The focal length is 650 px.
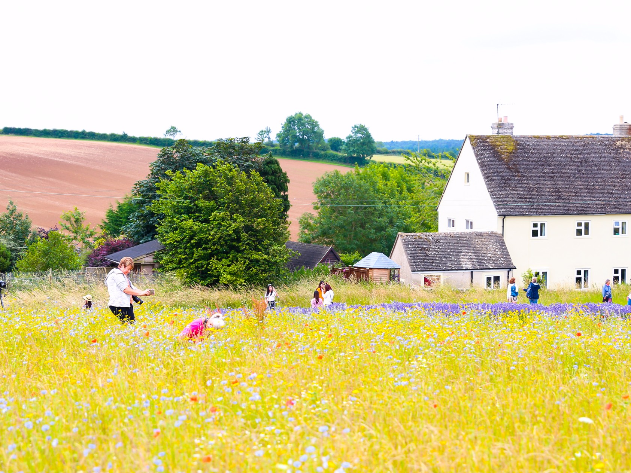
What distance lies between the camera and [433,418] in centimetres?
513

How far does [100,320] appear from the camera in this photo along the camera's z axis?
10486 millimetres

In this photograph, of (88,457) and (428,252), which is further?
(428,252)

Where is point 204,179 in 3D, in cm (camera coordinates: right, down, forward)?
(-569, -293, 3345)

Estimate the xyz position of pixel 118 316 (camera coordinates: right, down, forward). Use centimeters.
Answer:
(-312, 127, 1033)

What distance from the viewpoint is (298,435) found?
4773 millimetres

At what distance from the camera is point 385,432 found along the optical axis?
490 centimetres

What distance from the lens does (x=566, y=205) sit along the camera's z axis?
3988 cm

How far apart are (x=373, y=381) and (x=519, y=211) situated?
3498cm

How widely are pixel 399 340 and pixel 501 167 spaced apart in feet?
113

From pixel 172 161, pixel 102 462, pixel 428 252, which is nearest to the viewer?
pixel 102 462

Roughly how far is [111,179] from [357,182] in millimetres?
29116

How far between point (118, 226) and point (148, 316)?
52.5 metres

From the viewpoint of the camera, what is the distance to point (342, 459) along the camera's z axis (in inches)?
168

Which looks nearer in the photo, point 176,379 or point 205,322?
point 176,379

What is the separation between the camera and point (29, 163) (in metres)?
73.8

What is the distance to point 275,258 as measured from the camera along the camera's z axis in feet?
102

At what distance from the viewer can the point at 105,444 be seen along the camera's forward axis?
15.5 ft

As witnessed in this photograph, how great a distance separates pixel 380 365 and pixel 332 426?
2.16 meters

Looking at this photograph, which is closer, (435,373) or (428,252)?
(435,373)

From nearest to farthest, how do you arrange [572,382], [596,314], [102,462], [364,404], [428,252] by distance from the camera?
[102,462], [364,404], [572,382], [596,314], [428,252]

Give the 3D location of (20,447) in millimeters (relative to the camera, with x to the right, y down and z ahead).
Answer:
(-2105, 1506, 4673)

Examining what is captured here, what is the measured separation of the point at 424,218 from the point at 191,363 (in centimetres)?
5340
